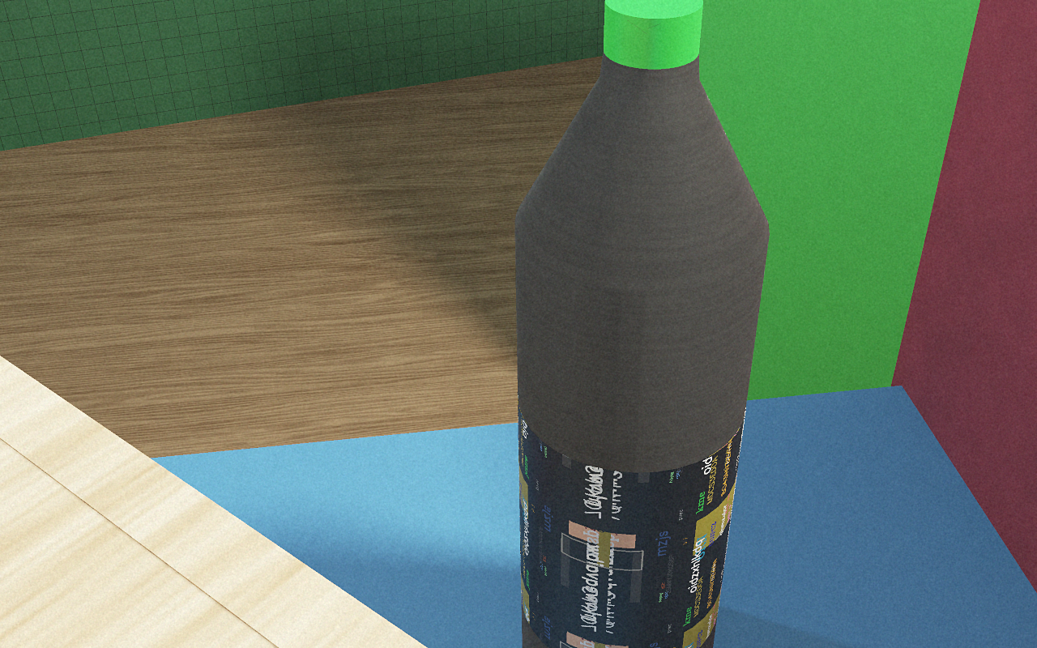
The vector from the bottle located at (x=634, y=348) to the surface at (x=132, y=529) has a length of 18.2 centimeters.
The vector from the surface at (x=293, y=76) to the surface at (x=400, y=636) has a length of 273.6 centimeters.
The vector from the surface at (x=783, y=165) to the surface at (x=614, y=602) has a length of 114.6 centimeters.
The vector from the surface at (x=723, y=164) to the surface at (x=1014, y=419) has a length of 28.5 centimeters.
